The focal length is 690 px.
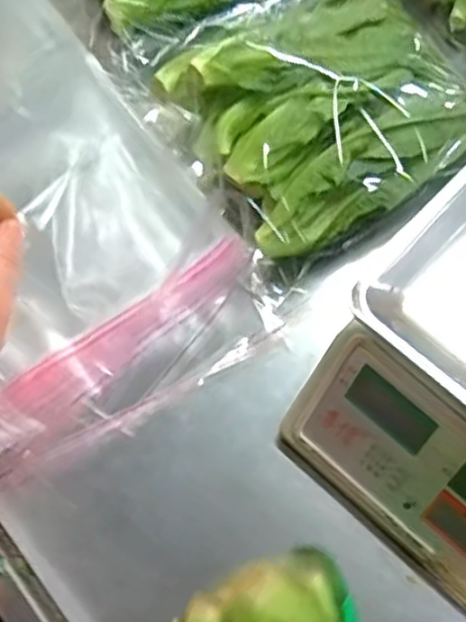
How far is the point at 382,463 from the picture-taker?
0.416 m

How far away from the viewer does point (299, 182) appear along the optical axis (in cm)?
49.5

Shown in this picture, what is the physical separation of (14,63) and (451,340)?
1.374ft

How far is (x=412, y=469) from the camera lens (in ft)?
1.325

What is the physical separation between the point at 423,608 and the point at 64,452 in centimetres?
26.2

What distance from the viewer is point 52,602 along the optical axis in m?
0.437

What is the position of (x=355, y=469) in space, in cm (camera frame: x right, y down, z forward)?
(7.9, 10.2, 42.9)

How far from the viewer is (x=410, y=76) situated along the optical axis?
0.510m

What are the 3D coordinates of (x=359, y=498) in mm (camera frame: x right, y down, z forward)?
(82, 124, 432)

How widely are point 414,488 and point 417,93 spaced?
0.279m

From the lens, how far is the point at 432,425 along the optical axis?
391 mm

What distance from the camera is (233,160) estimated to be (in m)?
0.500

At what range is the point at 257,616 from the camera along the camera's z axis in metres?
0.313

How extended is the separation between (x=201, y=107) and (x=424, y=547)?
0.341 metres

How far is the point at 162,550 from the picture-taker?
450 millimetres

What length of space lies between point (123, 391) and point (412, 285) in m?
0.219

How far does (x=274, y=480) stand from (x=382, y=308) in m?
0.151

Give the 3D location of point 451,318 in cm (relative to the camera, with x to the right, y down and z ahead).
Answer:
(12.4, 0.5, 38.2)
